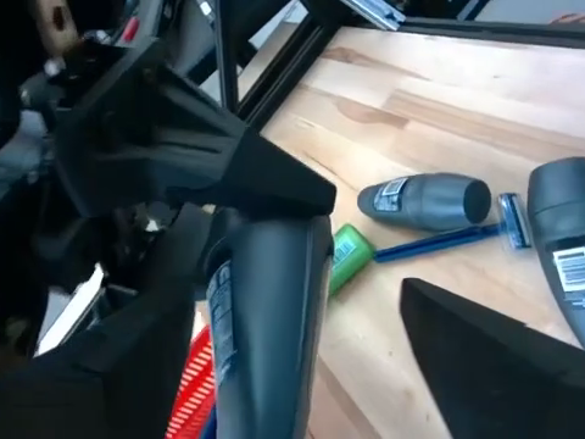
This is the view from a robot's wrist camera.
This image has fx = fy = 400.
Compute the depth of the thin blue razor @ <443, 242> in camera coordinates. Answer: Approx. 30.7 centimeters.
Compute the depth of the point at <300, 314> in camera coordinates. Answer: Approx. 10.6 centimeters.
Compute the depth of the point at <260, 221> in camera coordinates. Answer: Approx. 12.0 centimeters.
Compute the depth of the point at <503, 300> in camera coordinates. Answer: Approx. 26.9 centimeters.
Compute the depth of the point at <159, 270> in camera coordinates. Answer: Approx. 16.5 centimeters.
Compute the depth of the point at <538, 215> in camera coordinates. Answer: Approx. 24.6 centimeters.
